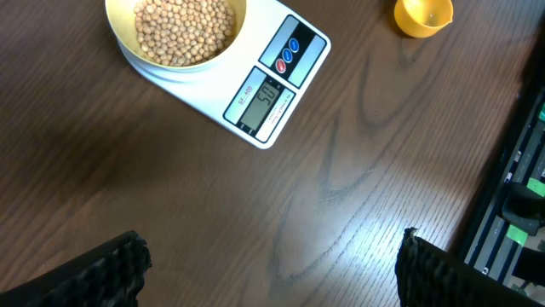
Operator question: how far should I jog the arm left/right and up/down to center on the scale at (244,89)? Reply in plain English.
Translate 3 cm to the left and 0 cm up.

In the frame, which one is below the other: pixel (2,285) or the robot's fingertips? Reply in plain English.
In the frame, pixel (2,285) is below the robot's fingertips.

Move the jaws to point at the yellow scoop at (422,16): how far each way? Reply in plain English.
Roughly 18 cm to the right and 8 cm up.

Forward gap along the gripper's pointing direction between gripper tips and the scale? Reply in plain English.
Around 23 cm forward.

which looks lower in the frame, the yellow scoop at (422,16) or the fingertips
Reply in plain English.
The fingertips are lower in the frame.

